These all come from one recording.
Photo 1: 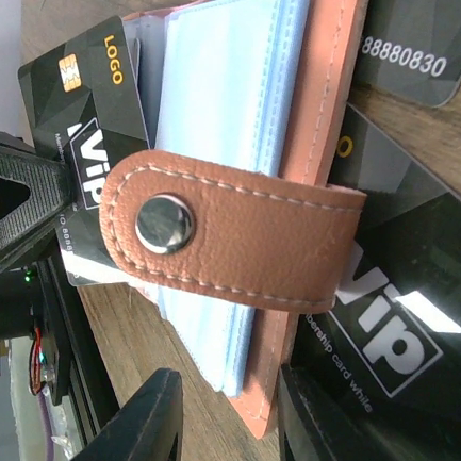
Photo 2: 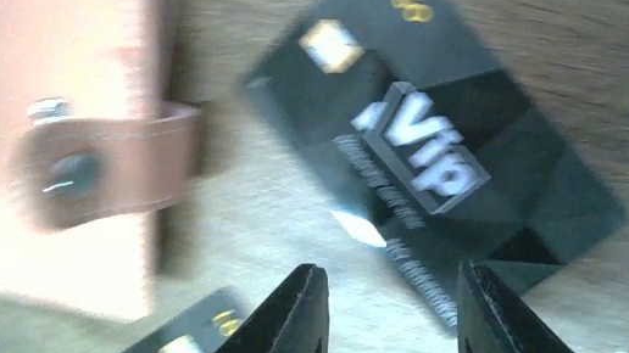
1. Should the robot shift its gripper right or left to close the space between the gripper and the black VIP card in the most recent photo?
right
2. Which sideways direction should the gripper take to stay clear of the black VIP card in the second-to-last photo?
left
